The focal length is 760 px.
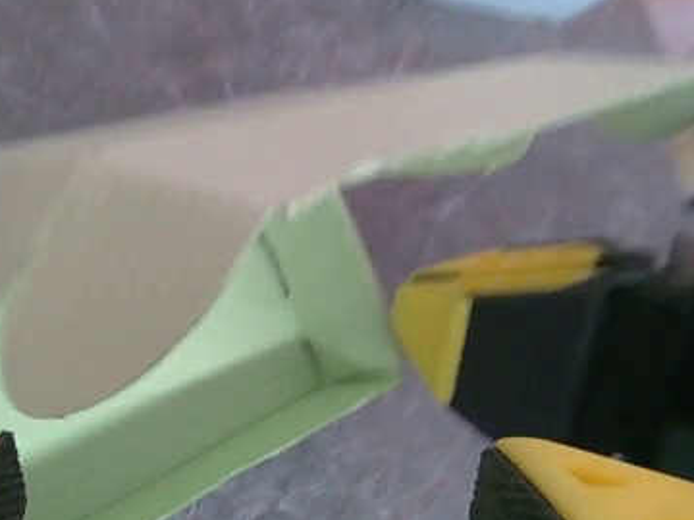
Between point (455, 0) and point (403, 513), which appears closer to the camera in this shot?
point (403, 513)

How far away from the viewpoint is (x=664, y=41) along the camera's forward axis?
698mm

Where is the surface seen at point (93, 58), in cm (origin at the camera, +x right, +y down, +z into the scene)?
(-9.3, -7.4, 26.5)

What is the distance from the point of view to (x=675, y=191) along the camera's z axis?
1.888 ft

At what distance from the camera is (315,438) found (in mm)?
289

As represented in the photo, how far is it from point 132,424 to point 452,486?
151 mm

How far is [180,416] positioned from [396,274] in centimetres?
13.0

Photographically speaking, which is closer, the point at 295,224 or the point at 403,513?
the point at 295,224

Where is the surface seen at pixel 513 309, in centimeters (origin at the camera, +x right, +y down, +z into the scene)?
(4.5, 1.3, 22.1)

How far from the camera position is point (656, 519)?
7.7 cm

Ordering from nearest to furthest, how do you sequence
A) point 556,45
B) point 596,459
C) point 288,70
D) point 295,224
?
point 596,459 → point 295,224 → point 288,70 → point 556,45

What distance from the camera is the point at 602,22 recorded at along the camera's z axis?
1.913 feet

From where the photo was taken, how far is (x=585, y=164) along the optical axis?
1.626 ft

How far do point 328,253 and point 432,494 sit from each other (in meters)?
0.12

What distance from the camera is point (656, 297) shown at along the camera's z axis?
0.21 metres

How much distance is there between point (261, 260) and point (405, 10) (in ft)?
0.63

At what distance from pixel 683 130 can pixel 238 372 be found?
159 millimetres

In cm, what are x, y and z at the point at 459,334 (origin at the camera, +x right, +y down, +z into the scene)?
(3.2, 2.1, 22.9)

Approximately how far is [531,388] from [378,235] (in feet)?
0.44

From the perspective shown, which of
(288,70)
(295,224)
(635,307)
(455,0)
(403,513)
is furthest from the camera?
(455,0)

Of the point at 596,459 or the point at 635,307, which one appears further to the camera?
the point at 635,307

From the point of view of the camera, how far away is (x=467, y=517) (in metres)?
0.33

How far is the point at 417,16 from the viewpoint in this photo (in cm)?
41.9
